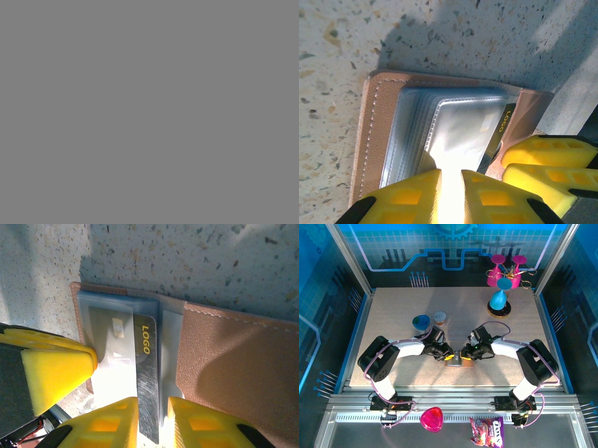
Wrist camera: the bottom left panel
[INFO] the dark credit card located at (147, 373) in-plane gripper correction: 0.3 cm to the left, 0.7 cm up
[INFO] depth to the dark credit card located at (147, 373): 10.5 cm
